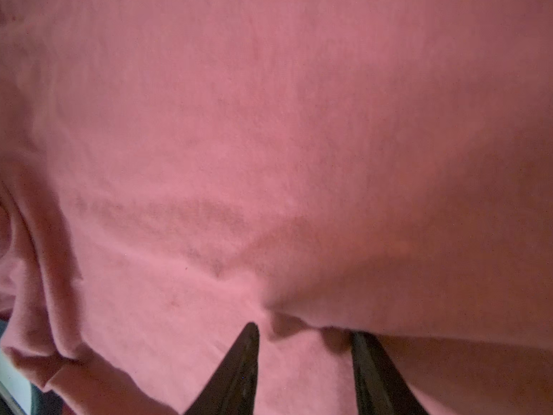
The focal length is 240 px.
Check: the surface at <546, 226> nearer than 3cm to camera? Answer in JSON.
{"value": false}
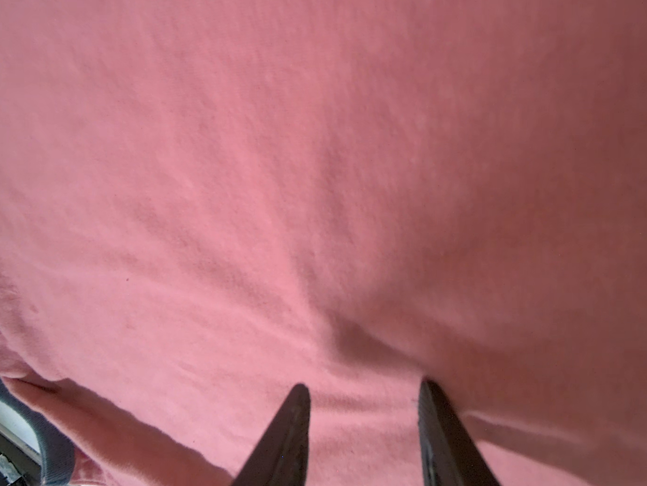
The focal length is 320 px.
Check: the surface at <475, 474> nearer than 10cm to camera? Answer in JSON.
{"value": true}
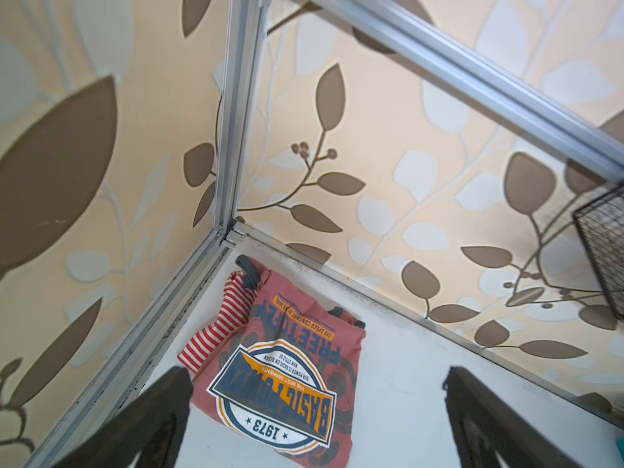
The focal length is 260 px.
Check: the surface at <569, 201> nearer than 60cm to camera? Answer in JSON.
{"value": true}
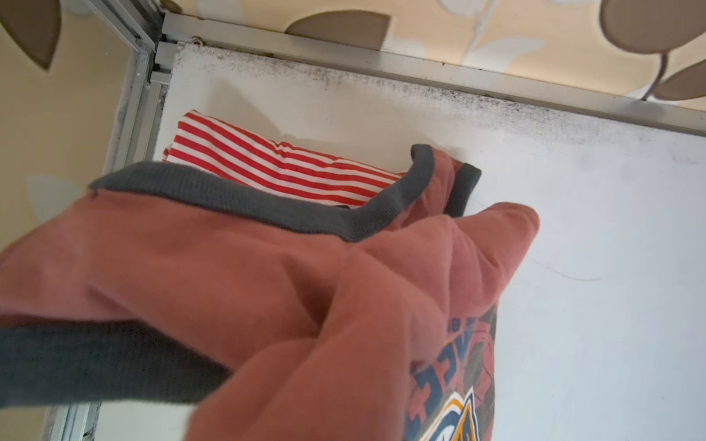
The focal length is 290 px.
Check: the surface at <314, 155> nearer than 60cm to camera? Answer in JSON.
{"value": true}
